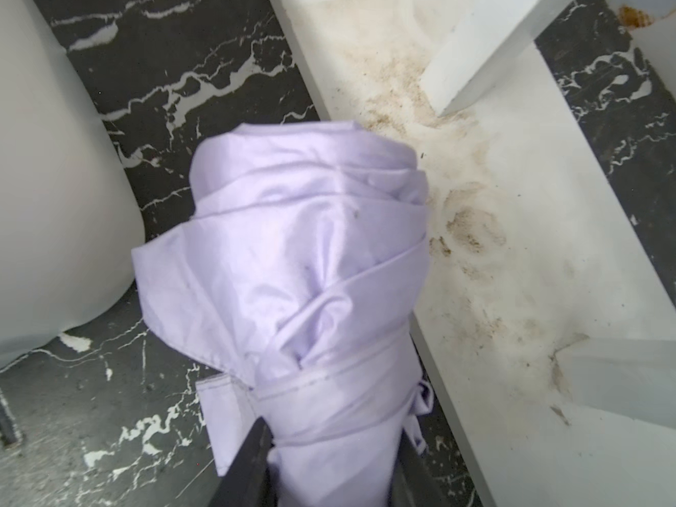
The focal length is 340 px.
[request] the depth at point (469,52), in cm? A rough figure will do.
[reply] Roughly 16 centimetres.
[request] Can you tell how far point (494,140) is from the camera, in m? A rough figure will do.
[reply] That's 0.20 metres.
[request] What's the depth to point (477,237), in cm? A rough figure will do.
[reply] 19 centimetres from the camera.
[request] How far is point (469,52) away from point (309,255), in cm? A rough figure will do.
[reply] It comes to 15 centimetres.
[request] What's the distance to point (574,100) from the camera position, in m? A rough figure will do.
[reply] Somewhere near 0.24 metres.
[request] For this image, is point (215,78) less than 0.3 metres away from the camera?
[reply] Yes.
